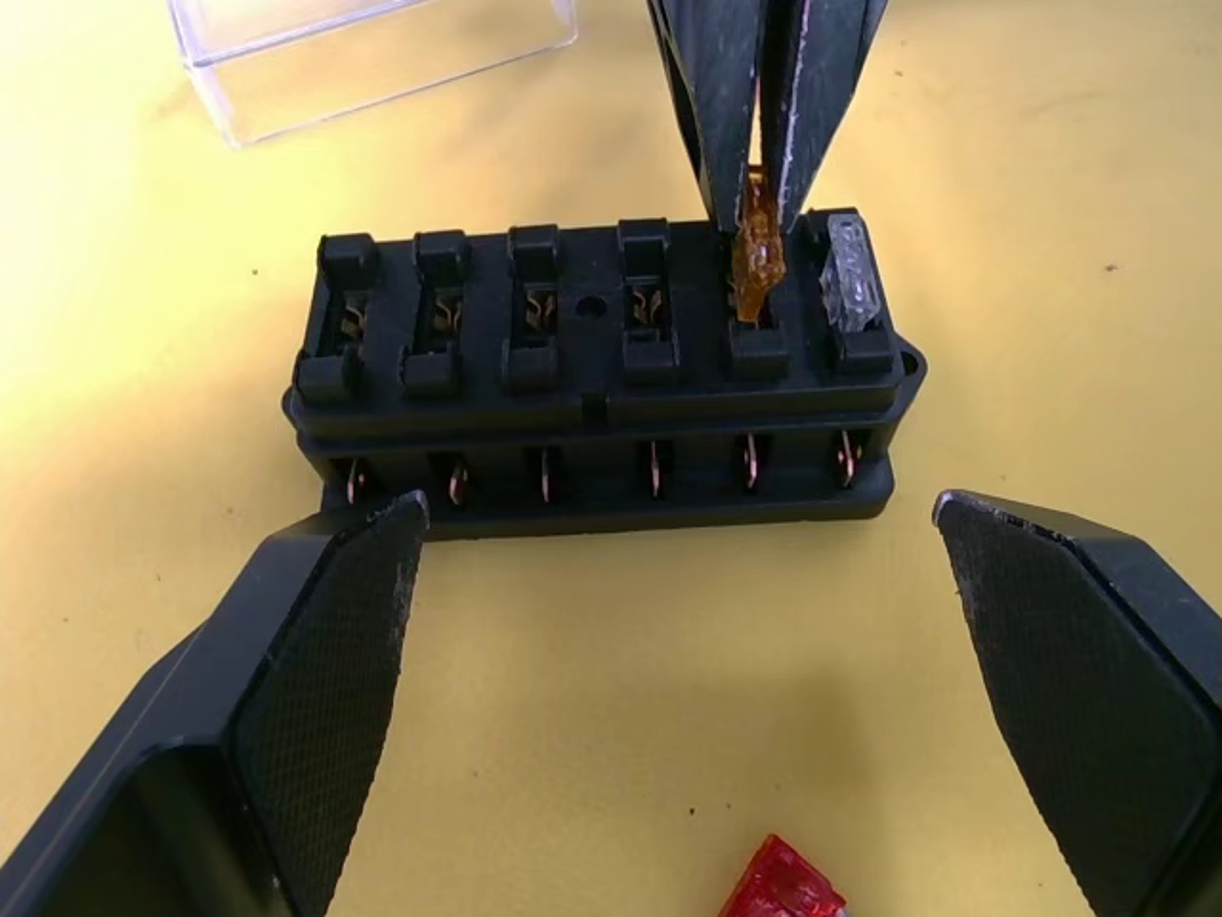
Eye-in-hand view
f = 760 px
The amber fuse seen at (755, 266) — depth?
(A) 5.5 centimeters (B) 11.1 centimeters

(B) 11.1 centimeters

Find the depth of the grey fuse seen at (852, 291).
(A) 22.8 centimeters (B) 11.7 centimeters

(B) 11.7 centimeters

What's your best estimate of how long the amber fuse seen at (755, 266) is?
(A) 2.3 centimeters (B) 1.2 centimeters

(A) 2.3 centimeters

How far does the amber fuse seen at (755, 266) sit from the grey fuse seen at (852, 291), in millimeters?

17 millimeters

